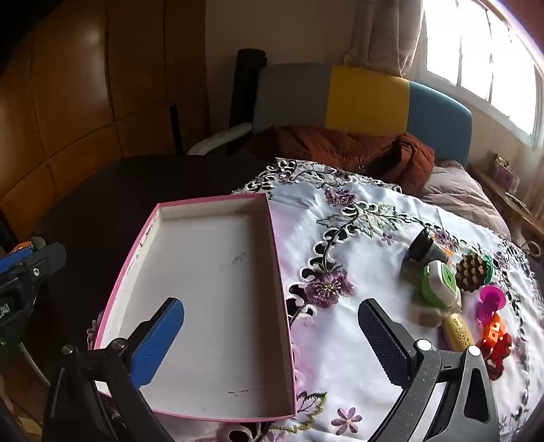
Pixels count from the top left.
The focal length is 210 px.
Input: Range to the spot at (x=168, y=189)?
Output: Somewhere near 41.9 cm.
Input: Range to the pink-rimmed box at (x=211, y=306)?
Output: Somewhere near 20.8 cm.
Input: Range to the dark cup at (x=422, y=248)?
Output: Somewhere near 23.4 cm.
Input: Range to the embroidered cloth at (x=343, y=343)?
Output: Somewhere near 17.7 cm.
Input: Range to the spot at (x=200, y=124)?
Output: Somewhere near 124.4 cm.
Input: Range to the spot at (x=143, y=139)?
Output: Somewhere near 86.8 cm.
